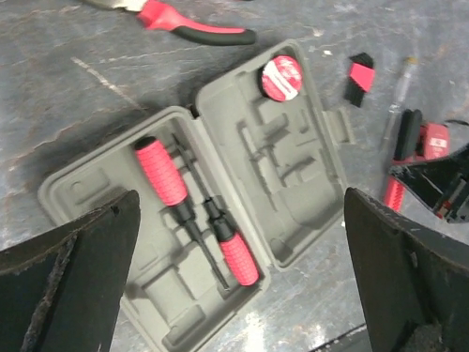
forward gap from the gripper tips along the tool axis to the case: 14.5 centimetres
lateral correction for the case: right
